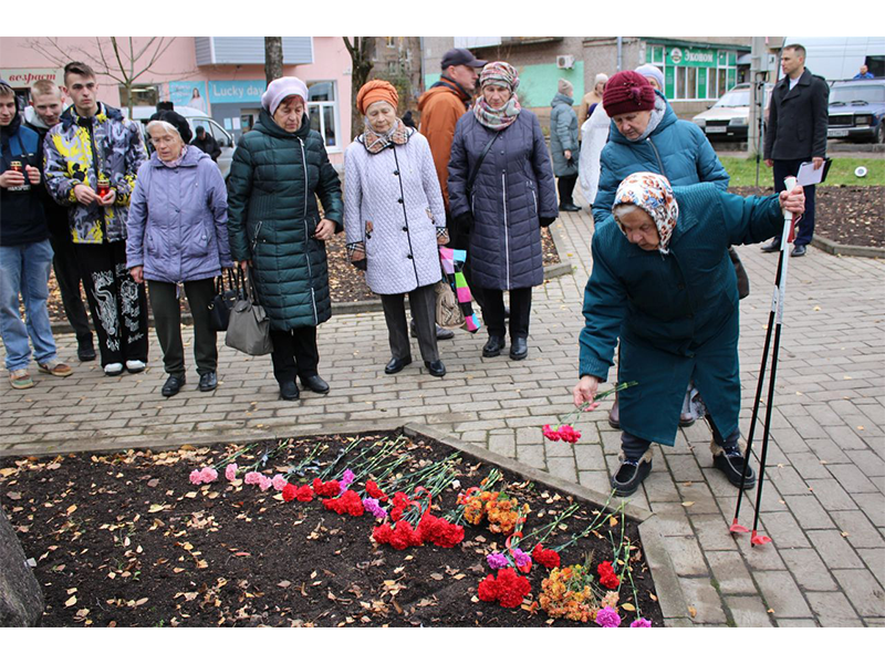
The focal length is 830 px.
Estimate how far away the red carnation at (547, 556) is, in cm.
348.8
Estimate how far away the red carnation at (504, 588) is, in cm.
325.0
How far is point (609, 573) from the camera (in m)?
3.324
